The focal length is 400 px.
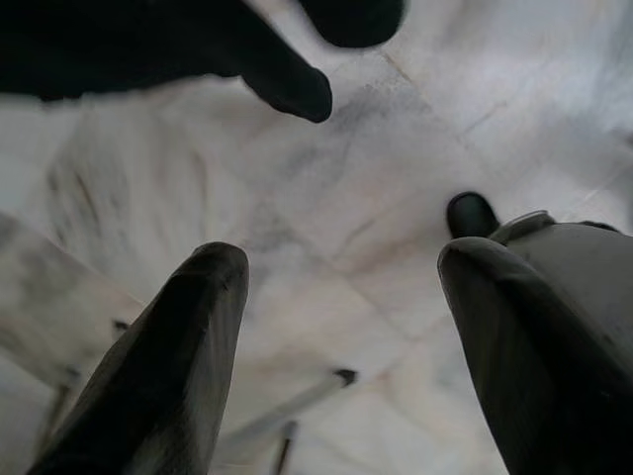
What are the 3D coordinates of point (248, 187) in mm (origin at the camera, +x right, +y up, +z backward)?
(-124, 90, -710)

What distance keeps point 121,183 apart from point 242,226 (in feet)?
0.875

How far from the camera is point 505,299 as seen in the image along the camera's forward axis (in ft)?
0.234

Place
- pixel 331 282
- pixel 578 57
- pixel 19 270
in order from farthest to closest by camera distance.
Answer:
pixel 19 270
pixel 331 282
pixel 578 57

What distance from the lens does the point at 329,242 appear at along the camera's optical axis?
27.90 inches

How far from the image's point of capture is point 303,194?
0.694 metres

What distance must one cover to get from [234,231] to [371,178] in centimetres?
26.5

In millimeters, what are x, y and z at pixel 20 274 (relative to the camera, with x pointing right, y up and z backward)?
(-671, -79, -905)

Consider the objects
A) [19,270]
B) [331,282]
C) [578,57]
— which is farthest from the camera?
[19,270]

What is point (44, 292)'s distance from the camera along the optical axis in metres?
0.901

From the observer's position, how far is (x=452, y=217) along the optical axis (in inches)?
25.60

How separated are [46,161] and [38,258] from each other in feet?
0.717

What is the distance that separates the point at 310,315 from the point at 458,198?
1.101 feet

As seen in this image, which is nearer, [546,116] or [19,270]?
[546,116]

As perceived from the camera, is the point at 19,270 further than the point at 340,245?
Yes

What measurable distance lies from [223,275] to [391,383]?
75.6cm

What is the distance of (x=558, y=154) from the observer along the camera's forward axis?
61.1cm

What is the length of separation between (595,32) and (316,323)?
627mm

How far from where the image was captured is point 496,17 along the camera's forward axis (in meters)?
0.581

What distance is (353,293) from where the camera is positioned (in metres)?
0.726

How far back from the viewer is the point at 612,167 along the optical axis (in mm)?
605

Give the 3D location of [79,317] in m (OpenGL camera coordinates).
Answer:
(-0.534, -0.173, -0.897)
